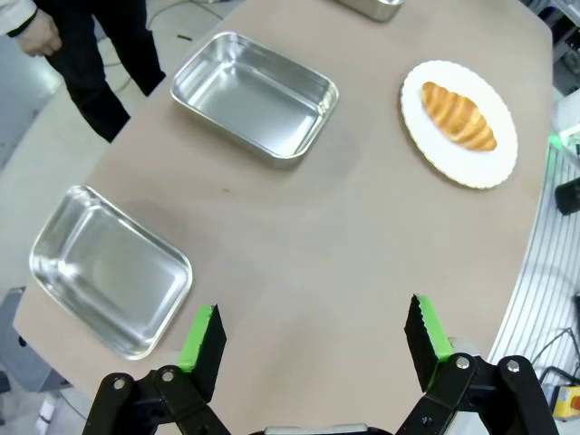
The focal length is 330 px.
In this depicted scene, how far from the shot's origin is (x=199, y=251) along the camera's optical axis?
37.0cm

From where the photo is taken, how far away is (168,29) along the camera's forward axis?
1429mm

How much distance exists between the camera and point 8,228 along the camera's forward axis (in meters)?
1.162

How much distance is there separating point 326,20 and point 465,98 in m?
0.254

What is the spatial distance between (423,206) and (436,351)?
0.348m

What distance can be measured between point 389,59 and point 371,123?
0.443 ft

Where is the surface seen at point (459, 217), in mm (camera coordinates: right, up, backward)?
(237, 8, -420)

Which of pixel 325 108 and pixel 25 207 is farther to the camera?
pixel 25 207

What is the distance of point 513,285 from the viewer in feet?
1.348

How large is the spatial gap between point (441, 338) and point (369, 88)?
16.53 inches

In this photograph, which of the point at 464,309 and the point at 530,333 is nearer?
the point at 464,309

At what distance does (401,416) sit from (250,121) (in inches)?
16.90

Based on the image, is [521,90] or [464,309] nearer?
[464,309]

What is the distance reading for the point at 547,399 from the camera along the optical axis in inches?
20.04

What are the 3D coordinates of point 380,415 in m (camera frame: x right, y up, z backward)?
(0.113, -0.243, -0.354)

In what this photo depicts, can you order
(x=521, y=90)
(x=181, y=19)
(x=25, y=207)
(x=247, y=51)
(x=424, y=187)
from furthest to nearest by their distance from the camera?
(x=181, y=19) → (x=25, y=207) → (x=521, y=90) → (x=424, y=187) → (x=247, y=51)

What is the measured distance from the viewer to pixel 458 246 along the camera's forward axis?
1.348ft

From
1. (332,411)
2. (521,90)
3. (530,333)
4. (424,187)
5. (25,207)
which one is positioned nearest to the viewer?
(332,411)

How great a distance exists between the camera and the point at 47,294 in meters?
0.332

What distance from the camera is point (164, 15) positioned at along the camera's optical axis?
1.444 metres

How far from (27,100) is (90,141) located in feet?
1.915

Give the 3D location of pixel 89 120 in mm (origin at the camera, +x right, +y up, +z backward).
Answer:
(-745, 376, -1023)

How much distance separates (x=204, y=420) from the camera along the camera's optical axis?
0.075 m
